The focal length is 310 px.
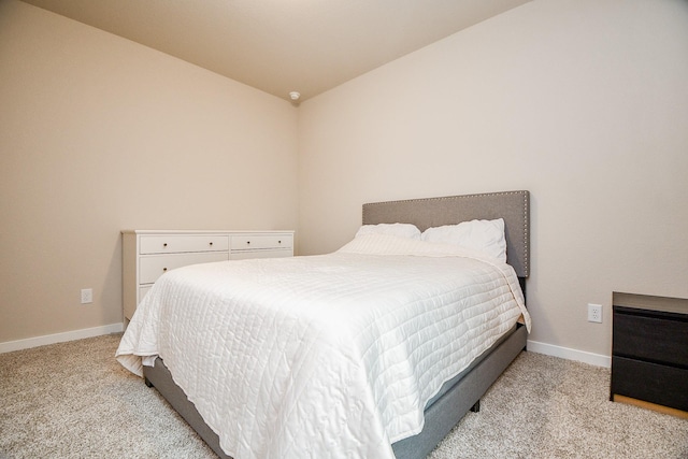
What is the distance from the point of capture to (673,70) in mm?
1692

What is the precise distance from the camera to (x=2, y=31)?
6.93 feet

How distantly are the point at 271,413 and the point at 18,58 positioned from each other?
9.92 ft

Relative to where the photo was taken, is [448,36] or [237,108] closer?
[448,36]

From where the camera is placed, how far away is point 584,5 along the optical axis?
1.94 metres

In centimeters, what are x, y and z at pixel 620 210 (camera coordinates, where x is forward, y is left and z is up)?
(182, -164, 11)

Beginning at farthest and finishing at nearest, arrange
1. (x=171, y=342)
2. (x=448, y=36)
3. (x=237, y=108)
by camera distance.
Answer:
(x=237, y=108), (x=448, y=36), (x=171, y=342)

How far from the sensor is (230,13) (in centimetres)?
225

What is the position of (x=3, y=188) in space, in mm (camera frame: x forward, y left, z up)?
(2109, 2339, 281)

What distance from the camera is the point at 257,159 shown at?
349 centimetres

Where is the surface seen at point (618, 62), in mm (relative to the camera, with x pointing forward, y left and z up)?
(1831, -1639, 994)

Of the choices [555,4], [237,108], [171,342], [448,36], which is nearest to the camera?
[171,342]

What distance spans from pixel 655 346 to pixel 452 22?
241 cm

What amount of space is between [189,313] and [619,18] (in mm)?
2826

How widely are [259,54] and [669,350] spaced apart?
3377mm

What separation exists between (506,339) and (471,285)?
62 cm

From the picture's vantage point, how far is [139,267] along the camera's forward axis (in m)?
2.26

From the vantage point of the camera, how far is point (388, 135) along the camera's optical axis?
298 centimetres

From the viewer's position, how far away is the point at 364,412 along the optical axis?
2.27 ft

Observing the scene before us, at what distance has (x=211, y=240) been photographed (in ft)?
8.68

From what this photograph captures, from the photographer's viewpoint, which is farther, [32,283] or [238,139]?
[238,139]

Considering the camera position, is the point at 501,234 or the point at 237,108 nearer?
the point at 501,234

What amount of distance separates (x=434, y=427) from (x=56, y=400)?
1762 millimetres
